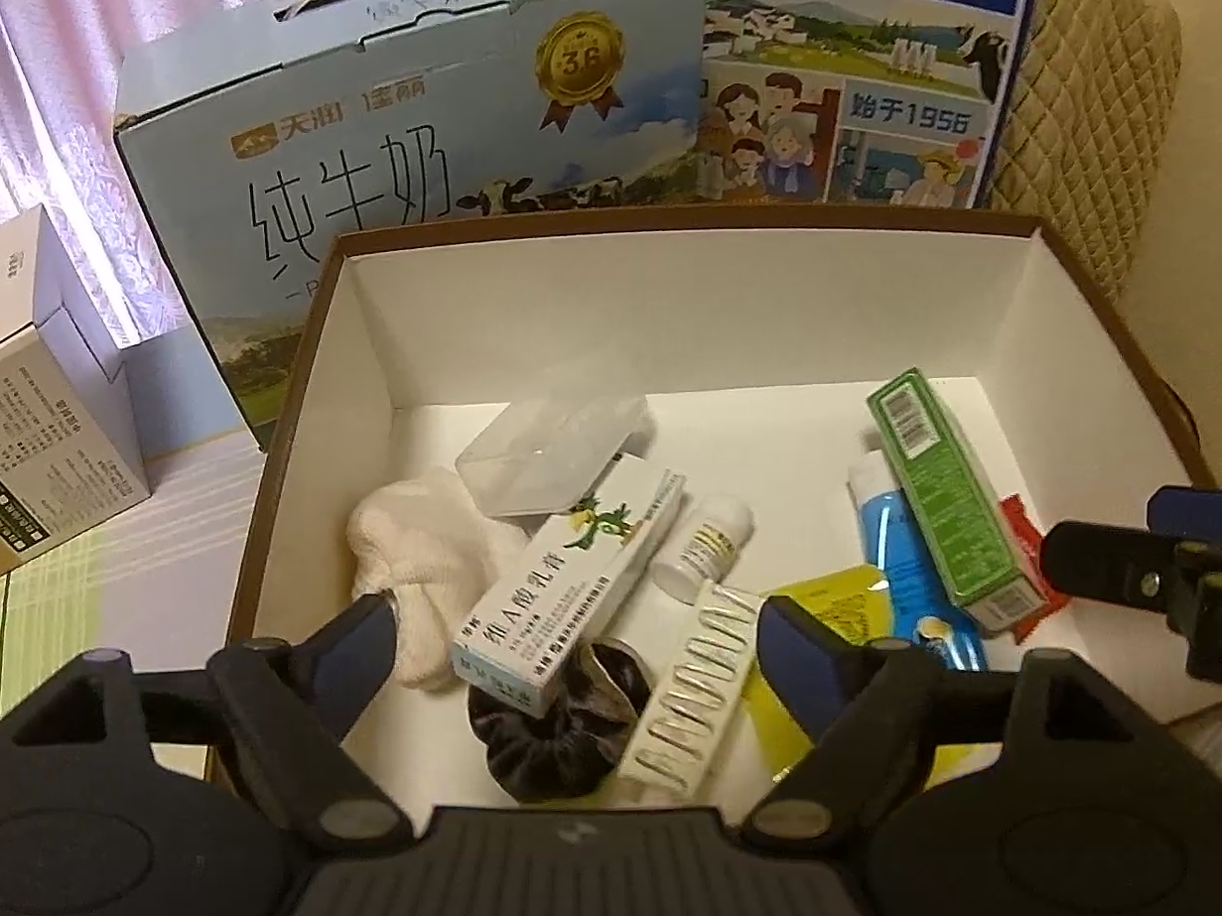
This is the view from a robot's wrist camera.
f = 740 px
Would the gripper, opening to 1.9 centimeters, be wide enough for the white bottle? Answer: No.
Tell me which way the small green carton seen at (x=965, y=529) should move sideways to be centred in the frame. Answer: left
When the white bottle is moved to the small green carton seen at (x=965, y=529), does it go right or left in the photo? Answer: right
